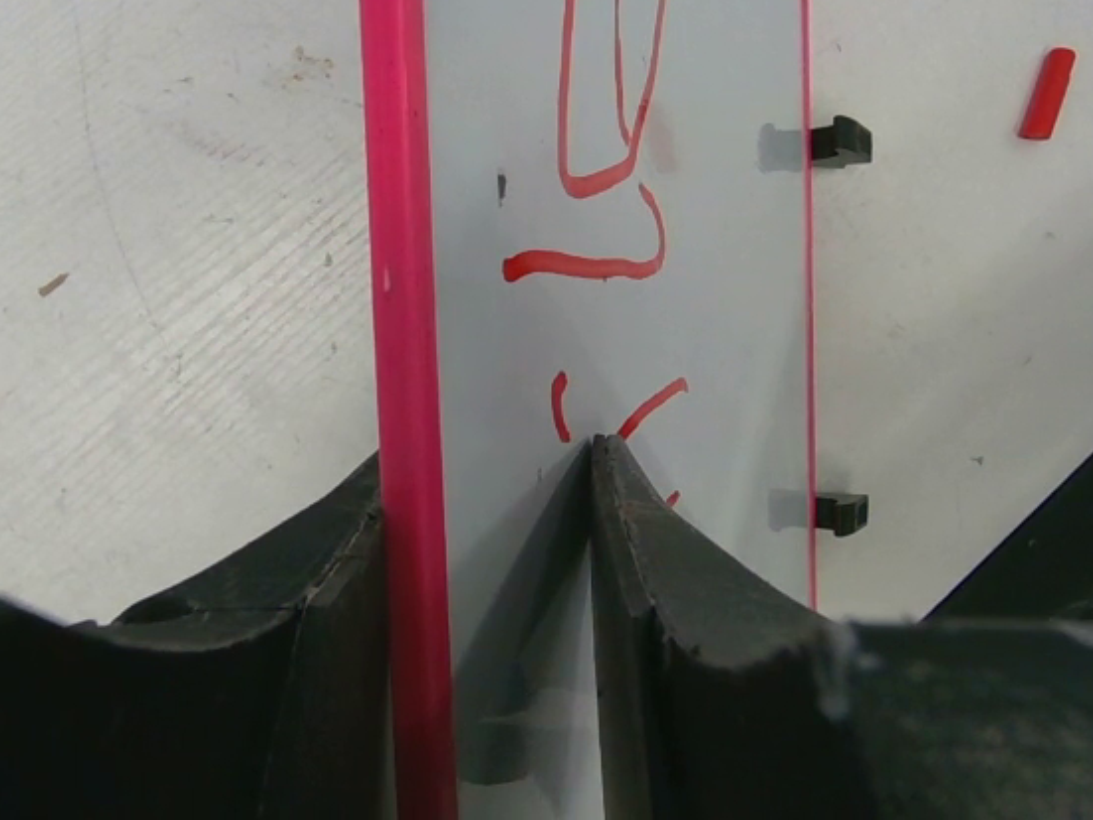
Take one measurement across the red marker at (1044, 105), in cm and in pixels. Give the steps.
Physical size ≈ 4.2 cm
Edge pixels: (1033, 139), (1065, 47)
Size in the image = √((1065 − 1033)² + (139 − 47)²) = 97 px
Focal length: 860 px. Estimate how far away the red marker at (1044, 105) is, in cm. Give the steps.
Distance from the camera = focal length × physical size ÷ size in the image = 860 × 4.2 ÷ 97 = 37.2 cm
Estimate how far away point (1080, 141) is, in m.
0.383
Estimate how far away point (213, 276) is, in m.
0.325
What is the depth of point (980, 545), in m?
0.386
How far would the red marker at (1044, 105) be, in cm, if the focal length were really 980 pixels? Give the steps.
Distance from the camera = focal length × physical size ÷ size in the image = 980 × 4.2 ÷ 97 = 42.4 cm
